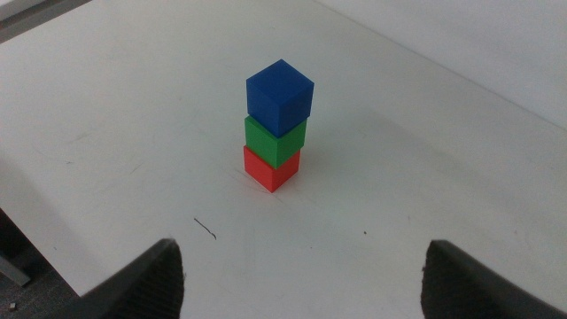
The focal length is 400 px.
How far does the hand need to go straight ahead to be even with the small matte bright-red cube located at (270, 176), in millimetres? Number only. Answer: 345
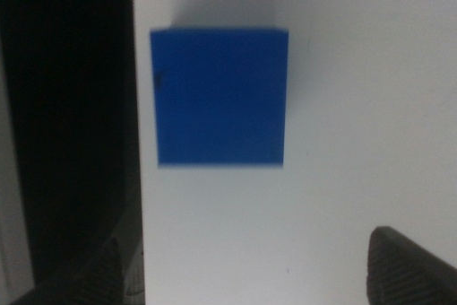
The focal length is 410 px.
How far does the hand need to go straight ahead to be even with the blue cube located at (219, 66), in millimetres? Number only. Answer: 47
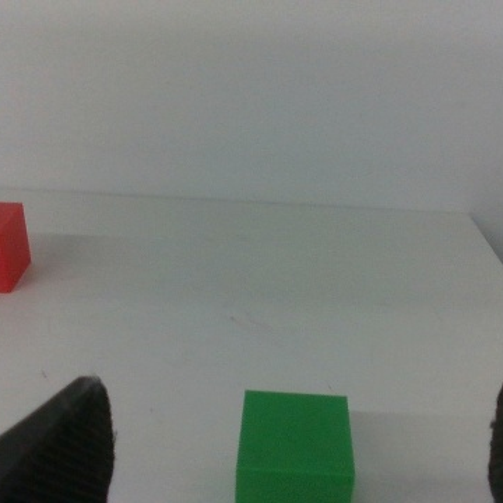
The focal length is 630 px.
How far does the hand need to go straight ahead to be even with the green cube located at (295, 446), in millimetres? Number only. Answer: 132
